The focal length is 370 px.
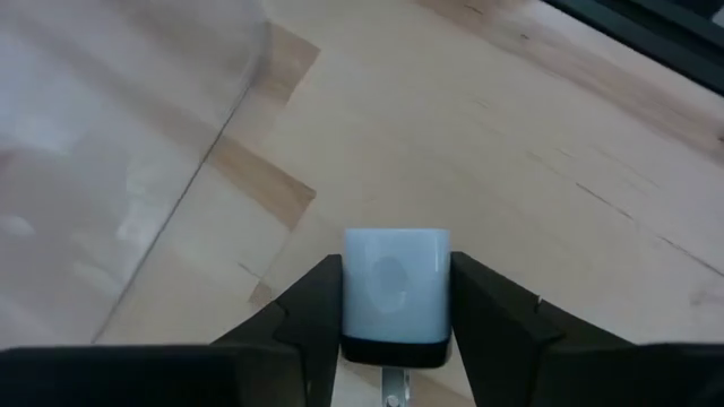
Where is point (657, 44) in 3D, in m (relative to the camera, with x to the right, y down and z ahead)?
(0.103, -0.057, 0.128)

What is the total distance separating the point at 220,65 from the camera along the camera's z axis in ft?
0.44

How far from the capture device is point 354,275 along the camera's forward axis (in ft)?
0.31

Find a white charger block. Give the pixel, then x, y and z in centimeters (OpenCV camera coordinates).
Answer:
(394, 282), at (0.7, 1.9, 9.2)

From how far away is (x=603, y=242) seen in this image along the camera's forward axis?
4.79 inches

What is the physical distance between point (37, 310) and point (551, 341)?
159 millimetres

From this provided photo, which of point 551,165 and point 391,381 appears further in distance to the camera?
point 551,165

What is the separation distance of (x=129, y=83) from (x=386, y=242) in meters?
0.11

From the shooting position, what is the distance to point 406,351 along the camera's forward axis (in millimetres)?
91

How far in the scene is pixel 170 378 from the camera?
0.04 m

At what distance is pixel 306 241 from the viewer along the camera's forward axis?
125 mm

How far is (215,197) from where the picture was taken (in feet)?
0.42

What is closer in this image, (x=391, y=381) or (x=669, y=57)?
(x=391, y=381)

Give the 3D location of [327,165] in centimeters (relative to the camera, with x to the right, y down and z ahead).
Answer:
(-1.3, -1.4, 12.8)

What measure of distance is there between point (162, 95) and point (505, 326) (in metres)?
0.14

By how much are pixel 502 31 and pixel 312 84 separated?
7.1 cm

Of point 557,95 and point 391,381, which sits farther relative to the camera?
point 557,95

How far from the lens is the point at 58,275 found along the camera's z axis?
0.417 feet
